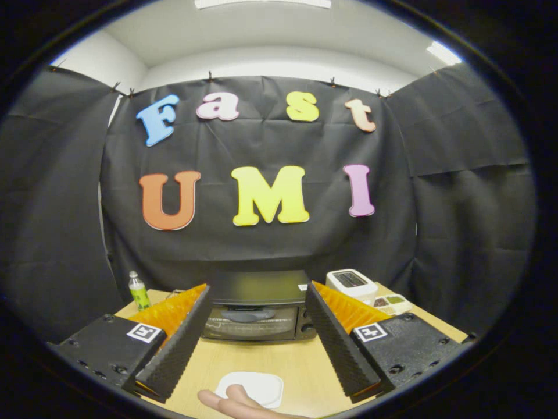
Input: Distance of point (x=161, y=244) from the lens? Answer in a sentence.
Output: From where the picture was taken, point (x=161, y=244) is about 0.735 m away.
Input: Tell me how far it is between point (x=161, y=244) and point (x=96, y=227). Answer in a sentence.
Output: The distance from point (x=161, y=244) to point (x=96, y=227) is 0.394 m.
Input: Compute the depth of point (x=179, y=276) in camera coordinates. Answer in a sentence.
Output: Point (x=179, y=276) lies at roughly 0.733 m from the camera.
Input: Which is closer: point (x=247, y=315), point (x=186, y=182)? Answer in a sentence.
Output: In the comparison between point (x=247, y=315) and point (x=186, y=182), the closer to the camera is point (x=247, y=315).
